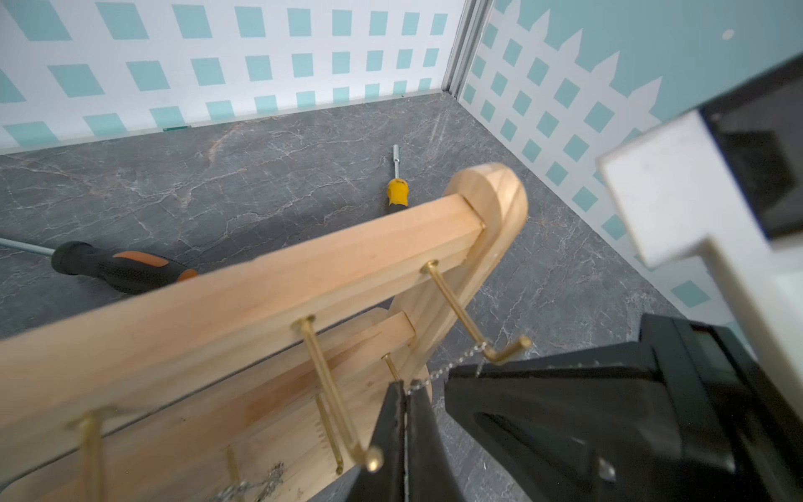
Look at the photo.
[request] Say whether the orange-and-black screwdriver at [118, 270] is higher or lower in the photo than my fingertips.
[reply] higher
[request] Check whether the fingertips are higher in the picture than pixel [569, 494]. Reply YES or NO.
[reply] YES
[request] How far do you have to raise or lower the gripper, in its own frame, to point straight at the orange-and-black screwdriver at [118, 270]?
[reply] down by 0.022 m
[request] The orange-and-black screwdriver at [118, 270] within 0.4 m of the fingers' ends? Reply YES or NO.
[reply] YES
